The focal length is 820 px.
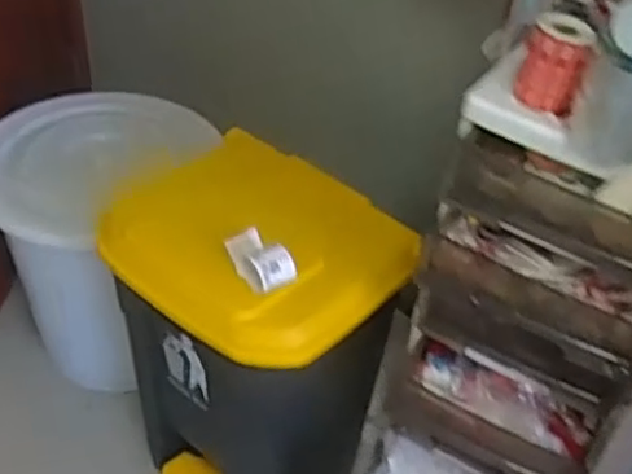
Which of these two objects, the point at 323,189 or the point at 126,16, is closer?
the point at 323,189

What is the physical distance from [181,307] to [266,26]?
1247 millimetres

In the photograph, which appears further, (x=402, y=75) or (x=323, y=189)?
(x=402, y=75)

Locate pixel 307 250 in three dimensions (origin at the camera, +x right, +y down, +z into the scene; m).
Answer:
(-0.013, 0.022, 1.320)

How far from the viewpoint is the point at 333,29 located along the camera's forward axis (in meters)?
2.212

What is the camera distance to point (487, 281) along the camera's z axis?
1.031 m

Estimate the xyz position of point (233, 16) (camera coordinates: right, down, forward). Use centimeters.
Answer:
(-22.5, -60.6, 230.0)

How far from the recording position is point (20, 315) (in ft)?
6.164

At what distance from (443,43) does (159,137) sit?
29.45 inches

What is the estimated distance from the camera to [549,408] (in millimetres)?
1115

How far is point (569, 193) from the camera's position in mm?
929

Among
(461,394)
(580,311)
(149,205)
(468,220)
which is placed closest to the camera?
(580,311)

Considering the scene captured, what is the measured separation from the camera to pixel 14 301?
6.163 ft

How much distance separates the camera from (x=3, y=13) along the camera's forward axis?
1916mm

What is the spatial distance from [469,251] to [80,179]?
94.4 centimetres

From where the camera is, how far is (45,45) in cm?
220.5

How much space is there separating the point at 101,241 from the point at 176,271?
15.7 cm

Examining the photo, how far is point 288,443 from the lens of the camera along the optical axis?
4.838 ft

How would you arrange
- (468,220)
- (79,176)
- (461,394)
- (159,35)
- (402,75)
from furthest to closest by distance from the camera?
(159,35) → (402,75) → (79,176) → (461,394) → (468,220)

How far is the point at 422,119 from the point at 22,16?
1010 millimetres

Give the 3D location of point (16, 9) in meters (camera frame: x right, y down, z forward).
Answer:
(-0.701, -0.532, 1.991)

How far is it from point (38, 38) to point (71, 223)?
69.5 centimetres
